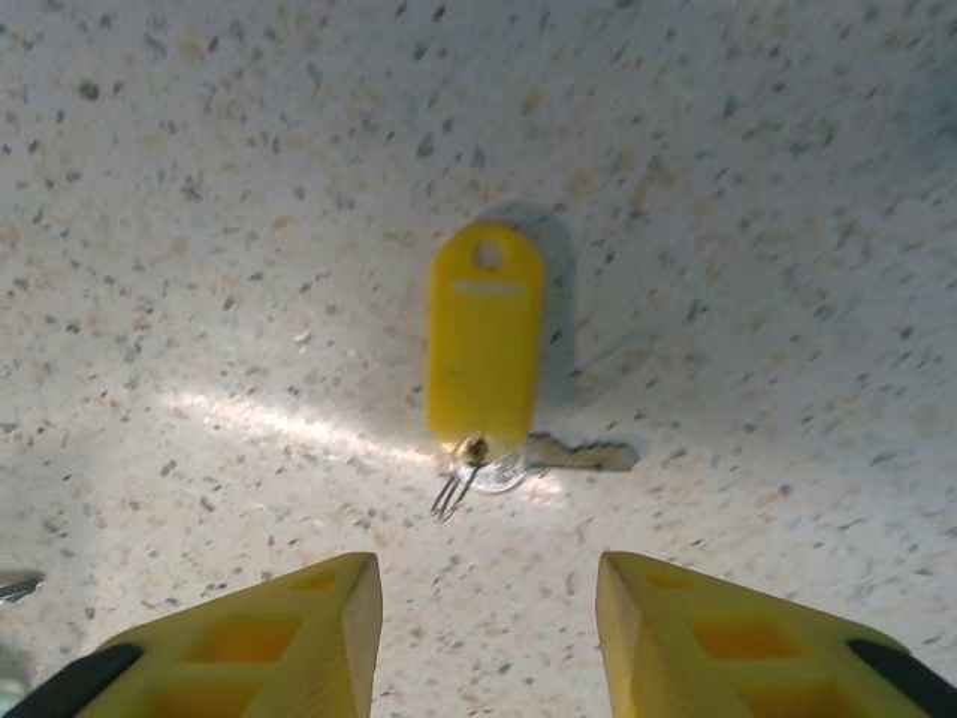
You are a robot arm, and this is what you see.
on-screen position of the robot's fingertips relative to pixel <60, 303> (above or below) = below
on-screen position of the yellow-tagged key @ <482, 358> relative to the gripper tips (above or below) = above
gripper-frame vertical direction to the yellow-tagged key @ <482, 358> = up
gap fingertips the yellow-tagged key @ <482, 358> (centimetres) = 4
